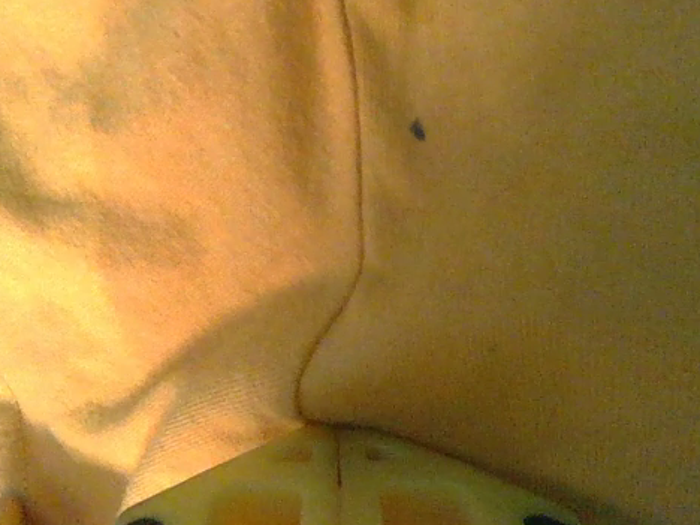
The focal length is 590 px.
please estimate depth for the surface at (319, 72)
(Unit: cm) Leave out the unit.
Answer:
8.5
how far is it the surface at (319, 72) to the surface at (272, 329)
(Unit: cm) Leave out the unit.
Answer:
4.2
What's the 3D distance the surface at (48, 322) to the surface at (337, 461) in cm? Leave out the unit.
Answer:
8.0
is the surface at (48, 322) further away than 6 centimetres from cam
Return a boolean.
Answer:
True
Does the gap between the lens and the surface at (0, 506) exceed 30 centimetres? Return a boolean.
Answer:
False
